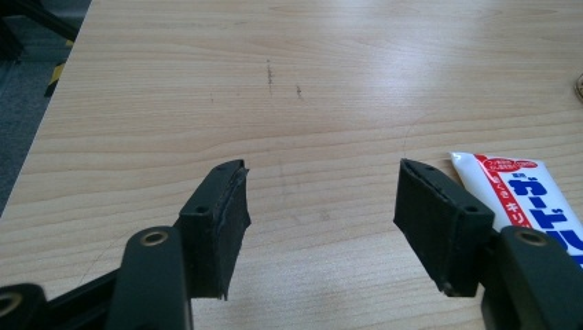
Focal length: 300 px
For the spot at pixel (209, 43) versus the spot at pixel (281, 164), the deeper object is the spot at pixel (209, 43).
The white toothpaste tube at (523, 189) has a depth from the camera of 16.2 cm.
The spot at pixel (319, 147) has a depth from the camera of 19.4 cm.
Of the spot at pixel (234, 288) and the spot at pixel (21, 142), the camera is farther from the spot at pixel (21, 142).
